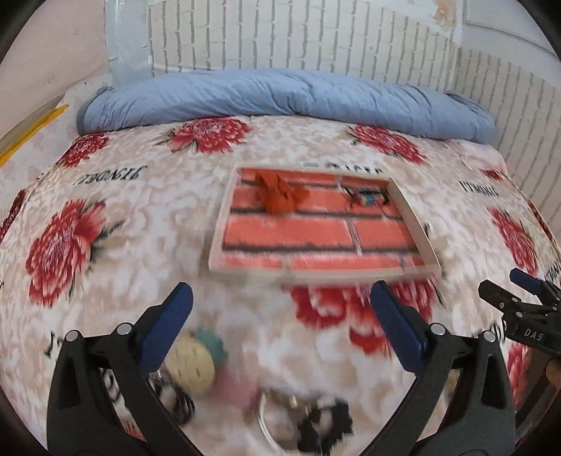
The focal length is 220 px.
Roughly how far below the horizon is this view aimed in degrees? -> 48
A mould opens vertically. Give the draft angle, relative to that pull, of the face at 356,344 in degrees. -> 90
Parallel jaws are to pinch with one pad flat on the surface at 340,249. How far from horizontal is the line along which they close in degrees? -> 88
